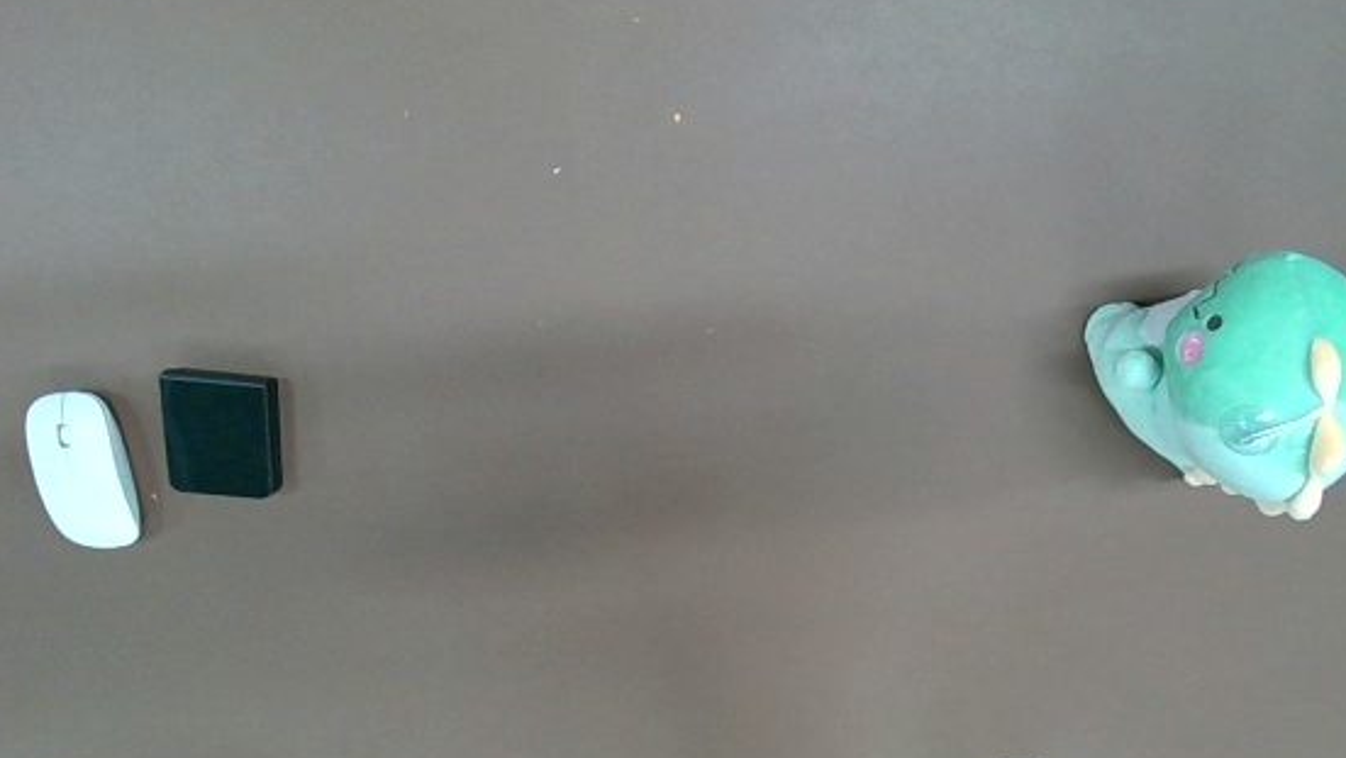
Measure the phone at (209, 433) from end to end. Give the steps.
Physical size: about 7.8 cm
Opposite edges: (164, 433), (279, 433)
Apparent size = 279 - 164 = 115 px
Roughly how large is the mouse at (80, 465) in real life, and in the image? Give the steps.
Physical size: about 11.0 cm
Opposite edges: (62, 392), (101, 546)
Apparent size = sqrt((101 - 62)^2 + (546 - 392)^2) = 159 px
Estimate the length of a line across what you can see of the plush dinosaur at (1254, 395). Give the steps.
Physical size: about 12.9 cm
Opposite edges: (1216, 279), (1295, 520)
Apparent size = sqrt((1295 - 1216)^2 + (520 - 279)^2) = 254 px
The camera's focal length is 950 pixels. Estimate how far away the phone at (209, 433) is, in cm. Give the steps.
Depth = focal length * physical size / apparent size = 950 * 7.8 / 115 = 64.4 cm
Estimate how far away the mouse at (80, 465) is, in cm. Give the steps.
Depth = focal length * physical size / apparent size = 950 * 11.0 / 159 = 65.7 cm
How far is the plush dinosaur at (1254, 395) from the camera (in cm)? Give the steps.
Depth = focal length * physical size / apparent size = 950 * 12.9 / 254 = 48.2 cm
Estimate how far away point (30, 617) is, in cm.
68.9
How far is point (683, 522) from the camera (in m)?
0.65
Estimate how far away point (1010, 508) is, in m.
0.65
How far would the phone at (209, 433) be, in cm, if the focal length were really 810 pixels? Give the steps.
Depth = focal length * physical size / apparent size = 810 * 7.8 / 115 = 54.9 cm
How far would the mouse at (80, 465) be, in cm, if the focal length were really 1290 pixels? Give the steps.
Depth = focal length * physical size / apparent size = 1290 * 11.0 / 159 = 89.2 cm
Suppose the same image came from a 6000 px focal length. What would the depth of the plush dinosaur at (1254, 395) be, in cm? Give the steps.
Depth = focal length * physical size / apparent size = 6000 * 12.9 / 254 = 304.7 cm
